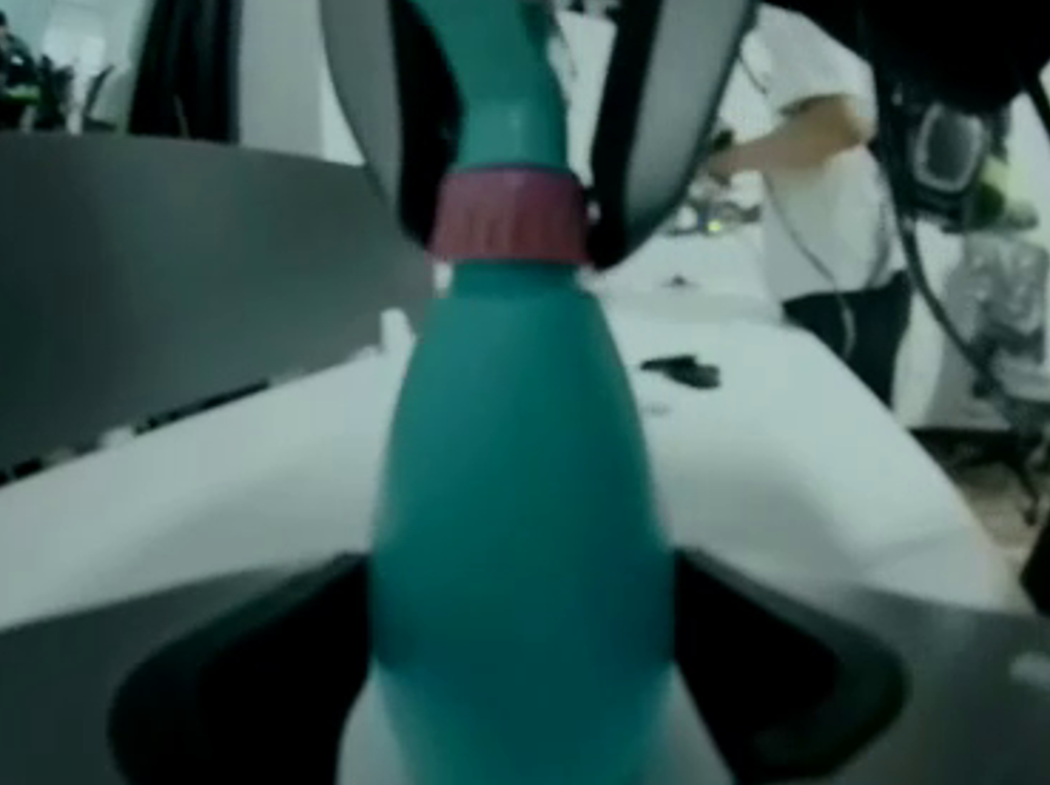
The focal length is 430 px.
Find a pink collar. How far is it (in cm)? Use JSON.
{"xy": [510, 217], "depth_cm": 6.8}
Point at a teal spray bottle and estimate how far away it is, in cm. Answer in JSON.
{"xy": [516, 499], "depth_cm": 6.4}
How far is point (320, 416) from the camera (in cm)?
36.1
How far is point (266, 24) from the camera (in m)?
0.644
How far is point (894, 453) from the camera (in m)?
0.241
